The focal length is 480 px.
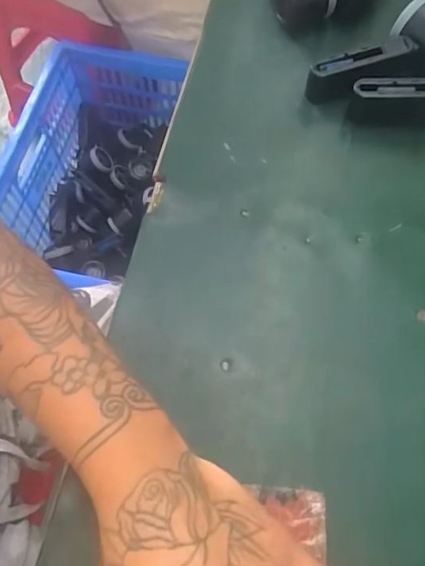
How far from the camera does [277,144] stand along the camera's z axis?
1.439ft

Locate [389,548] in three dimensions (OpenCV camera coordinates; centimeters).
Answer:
(11.9, 17.6, 33.7)

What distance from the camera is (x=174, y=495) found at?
0.266 m

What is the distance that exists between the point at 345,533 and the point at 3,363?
24.9 cm

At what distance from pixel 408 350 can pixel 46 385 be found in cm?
26.3

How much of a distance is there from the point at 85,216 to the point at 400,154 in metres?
0.744

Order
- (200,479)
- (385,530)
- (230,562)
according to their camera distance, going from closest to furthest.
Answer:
(230,562)
(200,479)
(385,530)

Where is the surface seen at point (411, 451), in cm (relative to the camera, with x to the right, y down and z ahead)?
(14.3, 12.0, 35.3)

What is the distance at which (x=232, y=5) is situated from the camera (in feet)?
1.640

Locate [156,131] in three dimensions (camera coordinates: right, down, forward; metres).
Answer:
(-0.126, -0.347, 1.079)

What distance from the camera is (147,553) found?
0.821 ft

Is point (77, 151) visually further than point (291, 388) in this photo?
Yes

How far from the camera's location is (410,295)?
0.393 metres

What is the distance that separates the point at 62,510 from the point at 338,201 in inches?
12.55

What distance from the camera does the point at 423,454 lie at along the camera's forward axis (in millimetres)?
352

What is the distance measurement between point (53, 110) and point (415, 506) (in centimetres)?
89.1

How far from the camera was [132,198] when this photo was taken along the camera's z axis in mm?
1027

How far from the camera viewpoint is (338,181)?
0.416m

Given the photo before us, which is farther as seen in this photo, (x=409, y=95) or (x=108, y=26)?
(x=108, y=26)

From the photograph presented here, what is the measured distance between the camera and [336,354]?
1.217ft

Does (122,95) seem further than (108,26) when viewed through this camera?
Yes

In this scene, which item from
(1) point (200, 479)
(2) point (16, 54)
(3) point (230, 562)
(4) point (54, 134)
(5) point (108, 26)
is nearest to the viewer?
(3) point (230, 562)

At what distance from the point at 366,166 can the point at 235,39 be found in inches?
8.02
